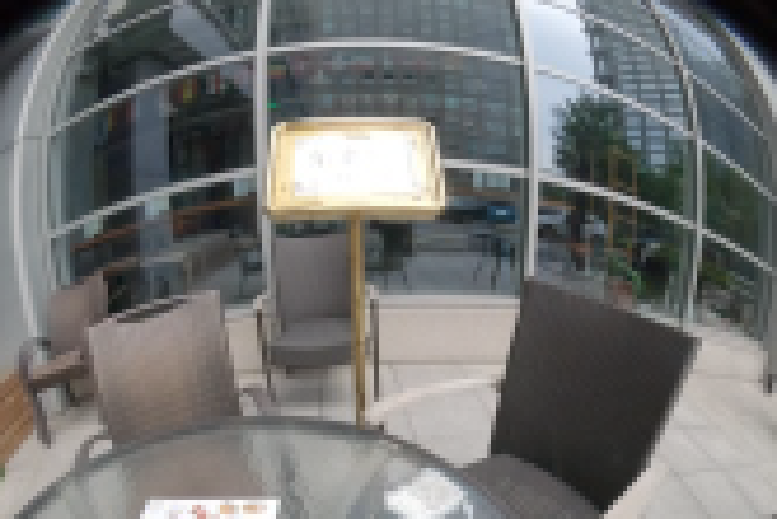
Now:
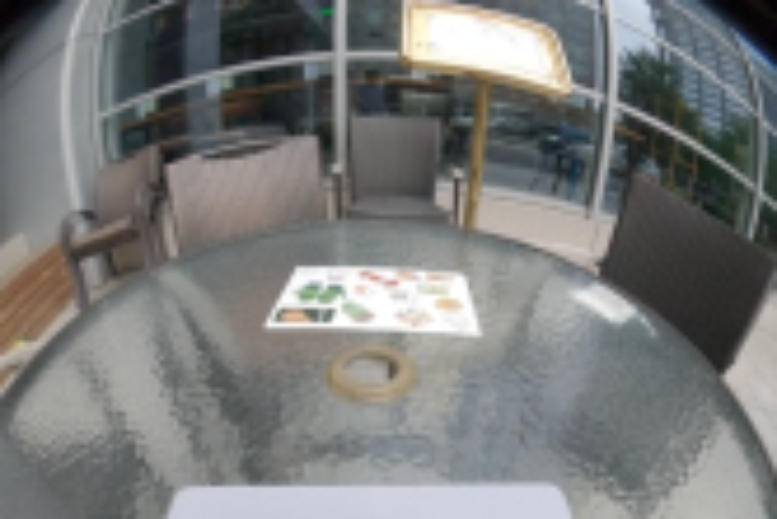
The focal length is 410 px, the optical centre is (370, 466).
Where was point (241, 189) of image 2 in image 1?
[154, 352]
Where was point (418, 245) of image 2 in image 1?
[256, 458]
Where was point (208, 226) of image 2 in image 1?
[128, 392]
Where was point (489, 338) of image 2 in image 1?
out of view
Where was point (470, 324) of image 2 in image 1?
out of view
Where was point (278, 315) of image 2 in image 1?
out of view
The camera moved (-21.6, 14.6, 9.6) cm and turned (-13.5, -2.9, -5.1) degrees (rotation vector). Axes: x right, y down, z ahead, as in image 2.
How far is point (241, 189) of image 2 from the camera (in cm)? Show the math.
Match in image 1: (154, 352)
Lens distortion: too large to triangulate
Estimated depth ≈ 100.7 cm
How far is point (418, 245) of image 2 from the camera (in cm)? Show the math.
Match in image 1: (256, 458)
Lens distortion: too large to triangulate
Estimated depth ≈ 53.9 cm
